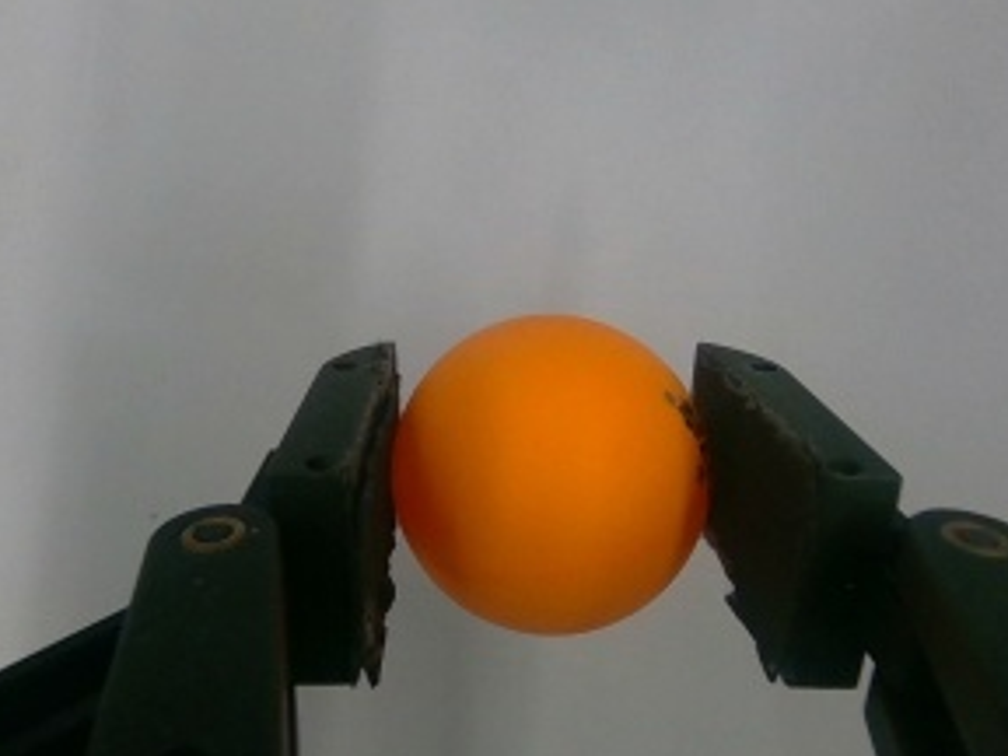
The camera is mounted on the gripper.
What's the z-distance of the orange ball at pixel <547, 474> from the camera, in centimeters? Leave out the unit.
7.3
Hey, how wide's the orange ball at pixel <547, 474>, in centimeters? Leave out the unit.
3.3
